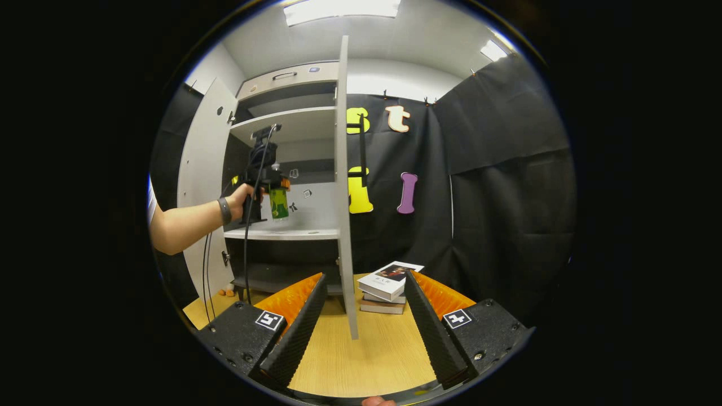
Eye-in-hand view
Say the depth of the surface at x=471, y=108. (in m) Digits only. 0.918
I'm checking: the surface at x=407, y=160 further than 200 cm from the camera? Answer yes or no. no
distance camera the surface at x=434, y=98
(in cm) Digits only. 135.7
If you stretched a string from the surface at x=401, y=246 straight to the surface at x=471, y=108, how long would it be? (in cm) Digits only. 125.2
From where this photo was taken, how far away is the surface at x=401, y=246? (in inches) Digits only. 45.5
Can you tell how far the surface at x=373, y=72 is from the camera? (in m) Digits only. 1.212
